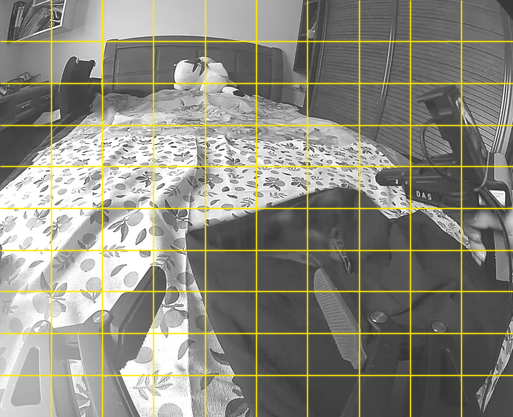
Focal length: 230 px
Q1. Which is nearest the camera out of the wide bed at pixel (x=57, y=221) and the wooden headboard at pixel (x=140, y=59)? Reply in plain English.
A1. That would be the wide bed.

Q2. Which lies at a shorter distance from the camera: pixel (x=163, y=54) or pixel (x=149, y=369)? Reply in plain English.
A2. Closer: pixel (x=149, y=369)

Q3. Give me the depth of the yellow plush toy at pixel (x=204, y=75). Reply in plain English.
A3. About 134 cm from the camera.

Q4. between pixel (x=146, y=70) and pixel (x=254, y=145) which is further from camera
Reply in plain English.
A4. Pixel (x=146, y=70) is more distant.

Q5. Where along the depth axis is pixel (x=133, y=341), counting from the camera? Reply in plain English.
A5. Depth: 7 cm.

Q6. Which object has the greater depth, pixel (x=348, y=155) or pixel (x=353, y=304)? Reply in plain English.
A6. I think pixel (x=348, y=155).

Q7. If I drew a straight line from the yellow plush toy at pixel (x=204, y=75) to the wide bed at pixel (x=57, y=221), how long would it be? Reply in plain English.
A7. Best guess: 142 cm.

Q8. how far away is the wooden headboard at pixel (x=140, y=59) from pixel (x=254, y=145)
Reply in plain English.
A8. It comes to 133 cm.

